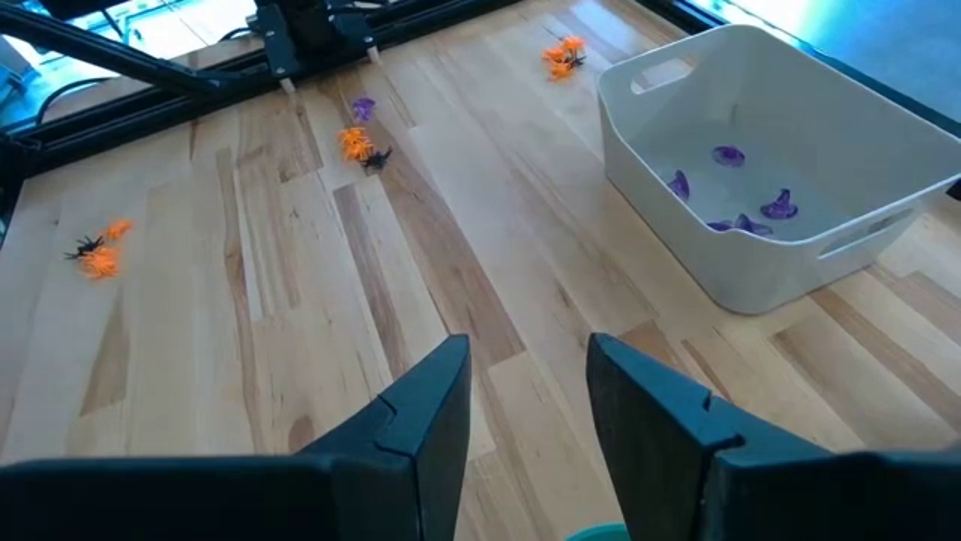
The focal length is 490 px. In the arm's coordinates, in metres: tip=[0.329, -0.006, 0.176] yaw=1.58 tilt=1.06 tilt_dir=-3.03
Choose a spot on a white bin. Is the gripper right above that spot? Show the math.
White bin: at (832, 143)
Going straight down, the gripper lands at: (573, 535)
Offset right in the picture ≈ 0.205 m
Offset up in the picture ≈ 0.229 m
Picture right, in the arm's axes = (cos(yaw), sin(yaw)) = (cos(1.58), sin(1.58)) = (-0.009, 1.000)
Picture up, in the arm's axes = (-sin(yaw), cos(yaw)) = (-1.000, -0.009)
Move = offset right × picture right + offset up × picture up = 0.205 × (-0.009, 1.000) + 0.229 × (-1.000, -0.009) = (-0.231, 0.203) m
Target = tip + move = (0.329, -0.006) + (-0.231, 0.203) = (0.098, 0.197) m
Distance to move = √((-0.231)² + 0.203²) = 0.308 m
Lined up (within 0.02 m)? 0.308 ≥ 0.02, so no
